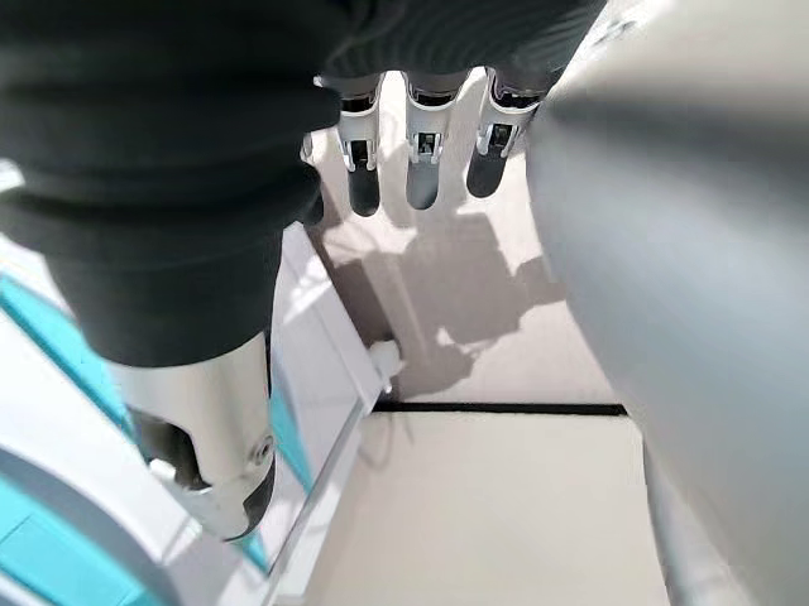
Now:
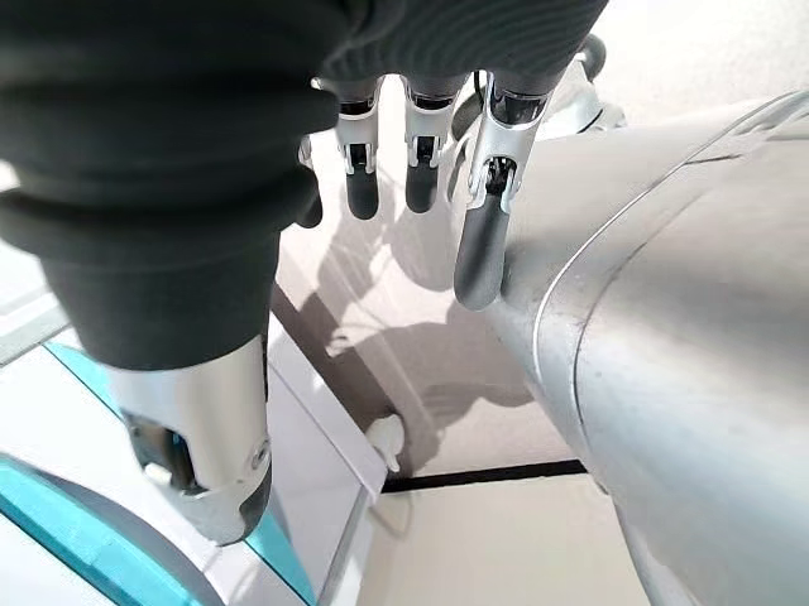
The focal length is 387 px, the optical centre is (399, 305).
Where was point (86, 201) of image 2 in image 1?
on the gripper
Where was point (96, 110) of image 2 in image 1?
on the gripper
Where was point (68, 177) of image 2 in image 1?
on the gripper
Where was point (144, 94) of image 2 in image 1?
on the gripper
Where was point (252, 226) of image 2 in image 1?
on the gripper
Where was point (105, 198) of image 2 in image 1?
on the gripper
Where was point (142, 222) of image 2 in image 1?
on the gripper
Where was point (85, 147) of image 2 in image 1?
on the gripper
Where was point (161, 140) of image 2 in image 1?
on the gripper
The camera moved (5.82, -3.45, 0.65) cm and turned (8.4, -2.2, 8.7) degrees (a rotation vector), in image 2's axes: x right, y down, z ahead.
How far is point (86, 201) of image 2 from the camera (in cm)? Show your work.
Same point in image 1: it moves with the camera, so can't triangulate
Estimated depth: about 4.3 cm
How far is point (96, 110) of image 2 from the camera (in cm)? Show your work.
Same point in image 1: it moves with the camera, so can't triangulate
Estimated depth: about 3.7 cm
